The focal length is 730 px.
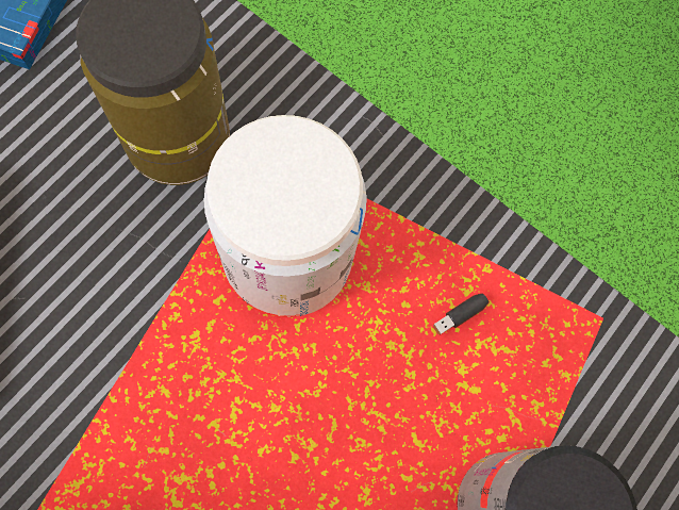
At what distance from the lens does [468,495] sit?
439 mm

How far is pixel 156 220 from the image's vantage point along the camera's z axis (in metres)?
0.515

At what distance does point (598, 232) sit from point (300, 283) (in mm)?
1177

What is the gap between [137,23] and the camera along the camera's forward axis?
40.1cm

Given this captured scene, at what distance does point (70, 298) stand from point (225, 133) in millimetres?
153

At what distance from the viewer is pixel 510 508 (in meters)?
0.357

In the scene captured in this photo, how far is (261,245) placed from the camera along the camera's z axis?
37.5 centimetres

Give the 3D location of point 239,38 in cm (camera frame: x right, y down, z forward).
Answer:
(-7.6, -16.5, 56.0)

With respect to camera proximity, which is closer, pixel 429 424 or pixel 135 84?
pixel 135 84

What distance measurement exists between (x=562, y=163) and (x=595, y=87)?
196mm

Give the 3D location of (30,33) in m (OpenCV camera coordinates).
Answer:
(-0.223, -0.160, 0.529)

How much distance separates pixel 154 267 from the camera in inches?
19.88

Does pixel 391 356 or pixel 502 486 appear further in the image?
pixel 391 356

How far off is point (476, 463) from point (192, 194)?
266 millimetres

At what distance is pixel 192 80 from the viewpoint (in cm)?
41.2

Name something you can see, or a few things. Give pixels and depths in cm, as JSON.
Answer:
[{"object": "plug", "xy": [462, 313], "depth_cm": 49.7}, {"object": "jar", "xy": [155, 83], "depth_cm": 39.3}]

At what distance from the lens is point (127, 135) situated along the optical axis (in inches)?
17.81

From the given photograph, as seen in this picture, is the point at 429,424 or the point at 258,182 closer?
the point at 258,182
